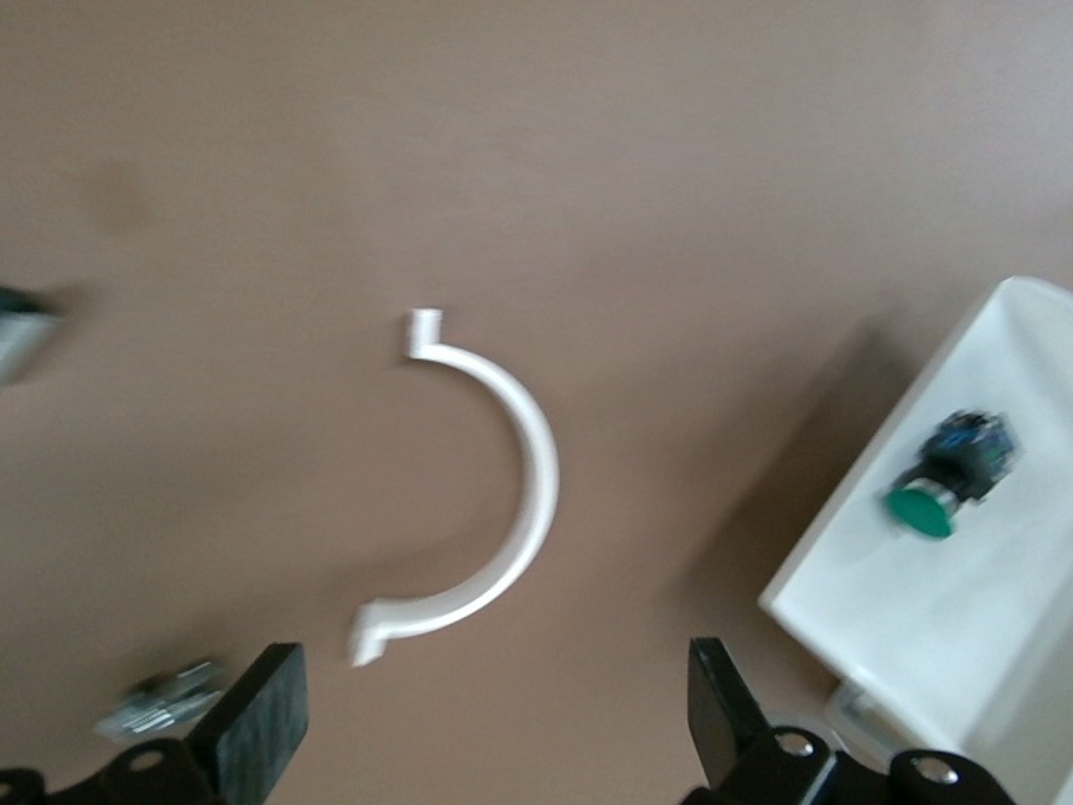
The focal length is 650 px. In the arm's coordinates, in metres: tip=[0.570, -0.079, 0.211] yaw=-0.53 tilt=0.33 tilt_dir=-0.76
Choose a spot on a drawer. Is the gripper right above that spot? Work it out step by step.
Drawer: pixel (939, 619)
Going straight down, the gripper lands at: (404, 465)
Offset right in the image ≈ 0.331 m
Offset up in the image ≈ -0.121 m
Image right, in the arm's axes = (cos(yaw), sin(yaw)) = (cos(-0.53), sin(-0.53)) = (0.863, -0.506)
Image up, in the arm's axes = (-sin(yaw), cos(yaw)) = (0.506, 0.863)
Move = offset right × image right + offset up × image up = 0.331 × (0.863, -0.506) + (-0.121) × (0.506, 0.863) = (0.224, -0.272) m
New position = tip + move = (0.570, -0.079) + (0.224, -0.272) = (0.794, -0.351) m
Distance to move = √(0.224² + (-0.272)²) = 0.352 m
Lined up (within 0.02 m)? 0.352 ≥ 0.02, so no
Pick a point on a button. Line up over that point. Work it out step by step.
Button: pixel (933, 492)
Going straight down, the gripper lands at: (404, 465)
Offset right in the image ≈ 0.284 m
Offset up in the image ≈ -0.022 m
Image right, in the arm's axes = (cos(yaw), sin(yaw)) = (cos(-0.53), sin(-0.53)) = (0.863, -0.506)
Image up, in the arm's axes = (-sin(yaw), cos(yaw)) = (0.506, 0.863)
Move = offset right × image right + offset up × image up = 0.284 × (0.863, -0.506) + (-0.022) × (0.506, 0.863) = (0.234, -0.163) m
New position = tip + move = (0.570, -0.079) + (0.234, -0.163) = (0.804, -0.242) m
Distance to move = √(0.234² + (-0.163)²) = 0.285 m
Lined up already (within 0.02 m)? 0.285 ≥ 0.02, so no
